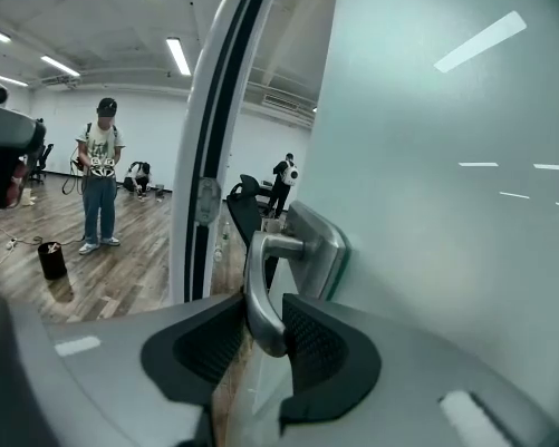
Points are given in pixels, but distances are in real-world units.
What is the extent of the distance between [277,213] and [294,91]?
9.721ft

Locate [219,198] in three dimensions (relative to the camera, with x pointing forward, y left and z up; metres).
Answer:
(0.265, 0.099, 0.040)

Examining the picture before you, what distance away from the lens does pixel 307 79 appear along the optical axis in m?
2.866

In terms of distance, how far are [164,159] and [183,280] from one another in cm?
448.4

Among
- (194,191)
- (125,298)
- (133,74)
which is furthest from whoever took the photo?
(133,74)

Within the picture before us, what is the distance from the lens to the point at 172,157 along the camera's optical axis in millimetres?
3515

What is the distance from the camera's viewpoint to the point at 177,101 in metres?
3.156

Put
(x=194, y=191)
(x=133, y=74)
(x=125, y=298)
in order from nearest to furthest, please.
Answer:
(x=194, y=191)
(x=125, y=298)
(x=133, y=74)

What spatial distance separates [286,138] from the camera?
13.798ft

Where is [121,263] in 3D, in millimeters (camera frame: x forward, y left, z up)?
(1302, 1614, -451)

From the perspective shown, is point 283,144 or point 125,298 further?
point 283,144

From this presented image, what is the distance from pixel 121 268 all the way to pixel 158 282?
456mm

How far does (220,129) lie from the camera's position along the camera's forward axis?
22.6 cm

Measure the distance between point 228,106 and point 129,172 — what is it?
15.155 ft

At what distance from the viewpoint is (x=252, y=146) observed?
4.018 meters

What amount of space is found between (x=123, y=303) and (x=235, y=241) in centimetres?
161.7

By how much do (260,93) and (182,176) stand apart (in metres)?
4.531

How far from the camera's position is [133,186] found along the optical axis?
10.071ft

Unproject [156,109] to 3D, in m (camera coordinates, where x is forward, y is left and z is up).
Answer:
(3.037, 3.046, 2.839)

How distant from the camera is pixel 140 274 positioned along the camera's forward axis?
1.303 m

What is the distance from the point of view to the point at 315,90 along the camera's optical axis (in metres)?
3.173

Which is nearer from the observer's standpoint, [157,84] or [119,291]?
[119,291]

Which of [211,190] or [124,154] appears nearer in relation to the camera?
[211,190]
